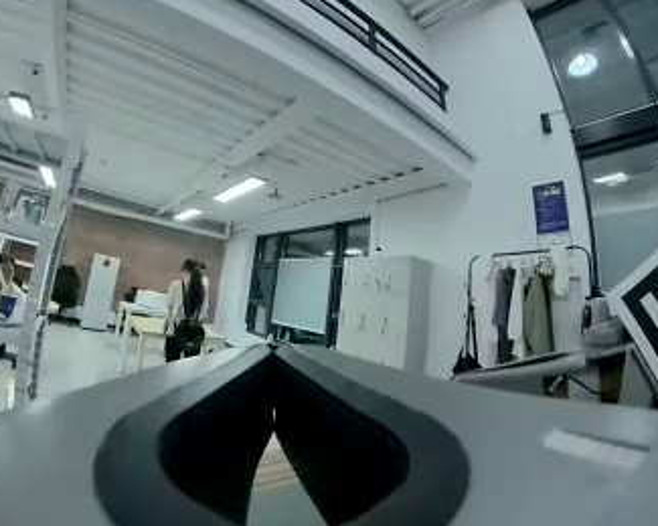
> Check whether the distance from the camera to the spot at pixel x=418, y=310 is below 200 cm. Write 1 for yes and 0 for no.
0
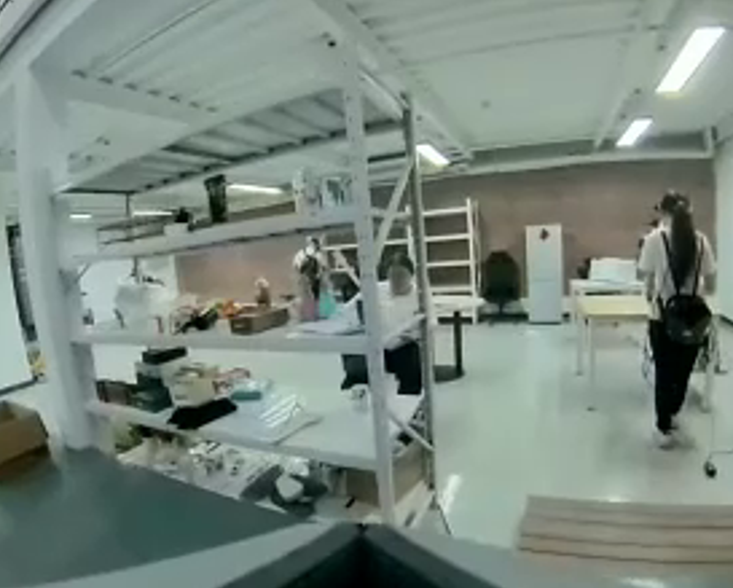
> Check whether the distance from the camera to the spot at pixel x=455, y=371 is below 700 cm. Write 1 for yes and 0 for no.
1
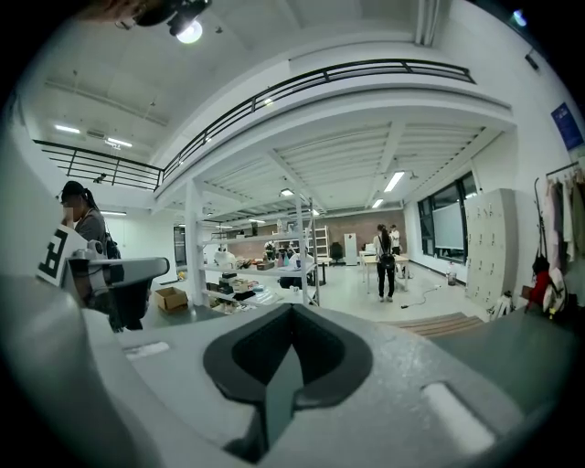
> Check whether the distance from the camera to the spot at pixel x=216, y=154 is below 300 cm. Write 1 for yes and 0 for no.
1
